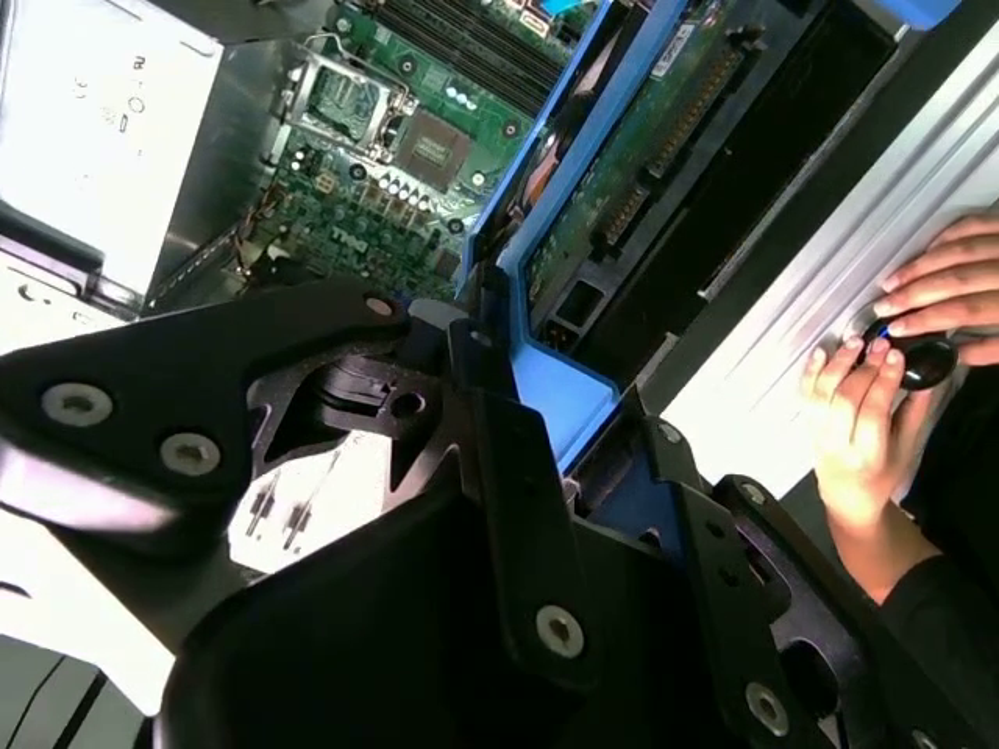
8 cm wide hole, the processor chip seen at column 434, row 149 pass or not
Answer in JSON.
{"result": true}
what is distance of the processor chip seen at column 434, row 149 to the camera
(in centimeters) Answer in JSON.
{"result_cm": 40.4}
